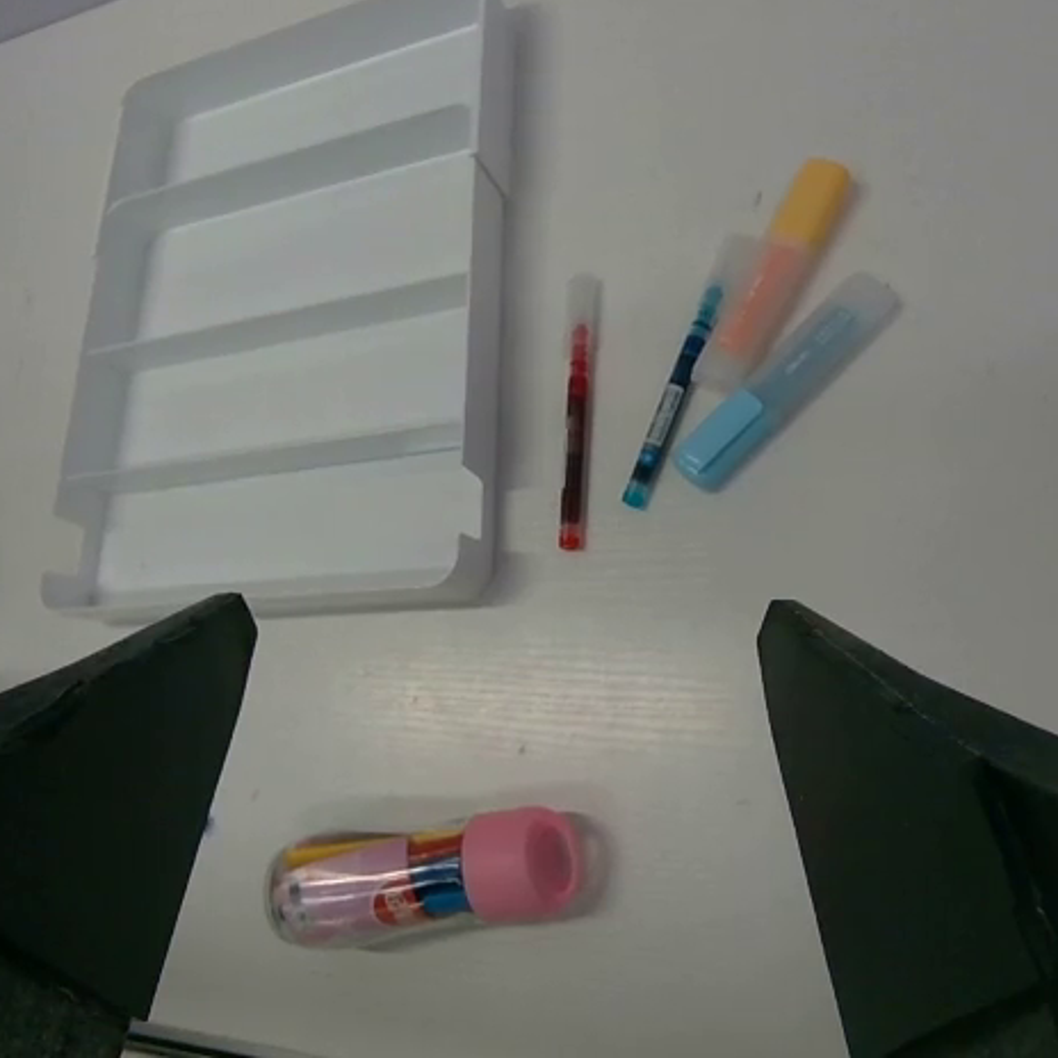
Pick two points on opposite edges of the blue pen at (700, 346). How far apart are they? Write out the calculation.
Real size ≈ 14.0 cm
Edge pixels: (636, 506), (745, 238)
Size in the image = sqrt((745 - 636)^2 + (506 - 238)^2) = 289 px
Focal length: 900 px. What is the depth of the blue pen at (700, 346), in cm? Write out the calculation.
Distance from the camera = focal length * real size / size in the image = 900 * 14.0 / 289 = 43.6 cm
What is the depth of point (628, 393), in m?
0.429
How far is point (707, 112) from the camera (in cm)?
45.7
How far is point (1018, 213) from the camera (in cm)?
38.2
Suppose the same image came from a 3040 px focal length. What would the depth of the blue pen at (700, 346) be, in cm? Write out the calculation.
Distance from the camera = focal length * real size / size in the image = 3040 * 14.0 / 289 = 147.3 cm
